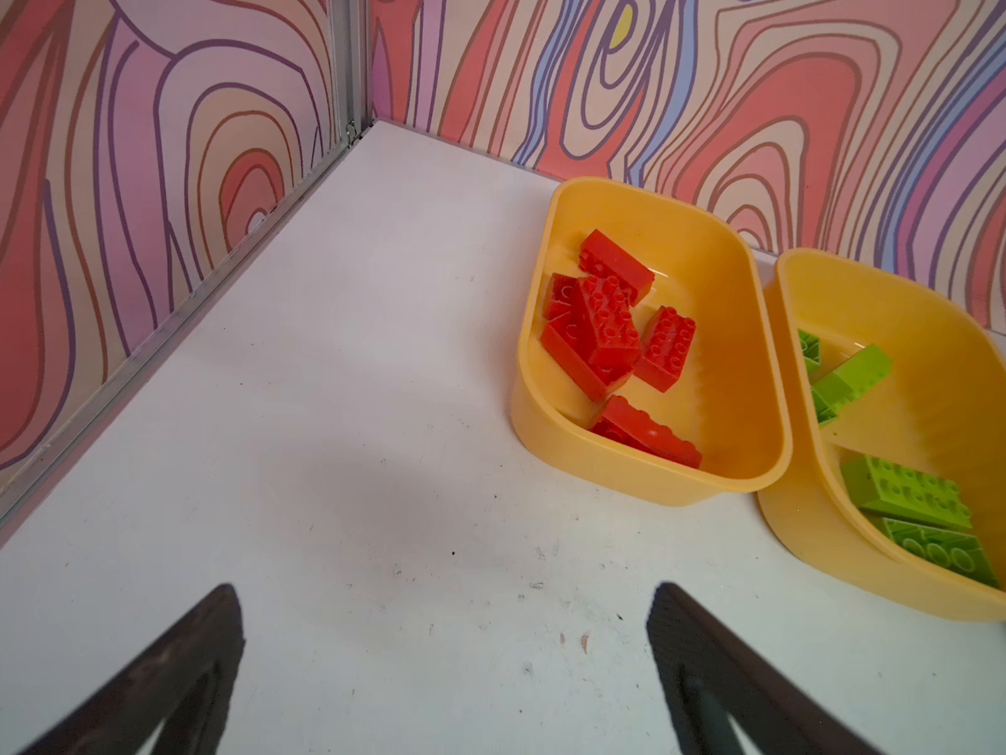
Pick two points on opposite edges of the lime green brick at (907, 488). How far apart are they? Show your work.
Actual size ≈ 3.3 cm
Edge pixels: (900, 518), (912, 469)
Size in pixels = √((912 − 900)² + (518 − 469)²) = 50 px
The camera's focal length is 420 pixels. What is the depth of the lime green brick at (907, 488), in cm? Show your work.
Depth = focal length × actual size ÷ size in pixels = 420 × 3.3 ÷ 50 = 27.7 cm
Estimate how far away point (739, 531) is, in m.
0.276
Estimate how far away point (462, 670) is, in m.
0.216
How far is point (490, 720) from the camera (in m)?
0.207
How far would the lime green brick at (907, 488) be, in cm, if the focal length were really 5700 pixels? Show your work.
Depth = focal length × actual size ÷ size in pixels = 5700 × 3.3 ÷ 50 = 376.2 cm
